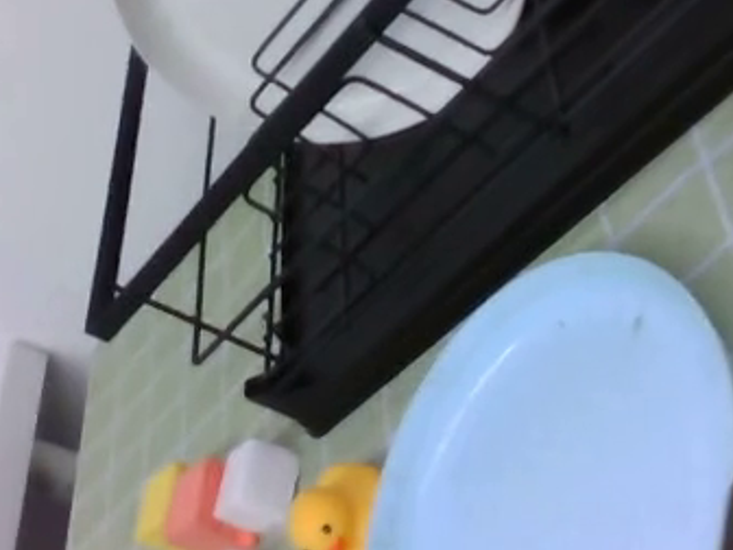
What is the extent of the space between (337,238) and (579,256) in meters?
0.182

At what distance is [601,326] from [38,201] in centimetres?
53.8

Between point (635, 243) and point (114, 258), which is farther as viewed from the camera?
point (114, 258)

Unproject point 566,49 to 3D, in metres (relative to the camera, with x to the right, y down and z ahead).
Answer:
(0.083, -0.094, 0.554)

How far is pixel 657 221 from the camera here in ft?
1.648

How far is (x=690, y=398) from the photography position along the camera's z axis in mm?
455

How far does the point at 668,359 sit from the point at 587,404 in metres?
0.039

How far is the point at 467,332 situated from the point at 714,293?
0.387 ft

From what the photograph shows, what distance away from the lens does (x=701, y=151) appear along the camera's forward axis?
498mm

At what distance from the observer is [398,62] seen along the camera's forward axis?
23.35 inches

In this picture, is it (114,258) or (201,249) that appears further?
(201,249)

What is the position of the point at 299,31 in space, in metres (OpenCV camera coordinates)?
(-0.031, -0.115, 0.621)

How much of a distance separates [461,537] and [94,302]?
202mm

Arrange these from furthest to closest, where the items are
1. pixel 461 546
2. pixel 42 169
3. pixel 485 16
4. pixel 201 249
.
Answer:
pixel 42 169
pixel 201 249
pixel 485 16
pixel 461 546

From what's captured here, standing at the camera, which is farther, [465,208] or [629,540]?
[465,208]

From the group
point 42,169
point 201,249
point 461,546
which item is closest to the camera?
point 461,546

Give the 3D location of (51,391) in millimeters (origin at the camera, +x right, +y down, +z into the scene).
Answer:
(-259, 96, 1081)

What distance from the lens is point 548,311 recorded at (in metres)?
0.531

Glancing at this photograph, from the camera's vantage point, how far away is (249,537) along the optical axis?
65.5 centimetres

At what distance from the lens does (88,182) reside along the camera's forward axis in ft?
3.015

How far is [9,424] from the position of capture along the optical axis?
1.022 m

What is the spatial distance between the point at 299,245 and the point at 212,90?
105mm

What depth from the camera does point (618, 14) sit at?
0.534 m
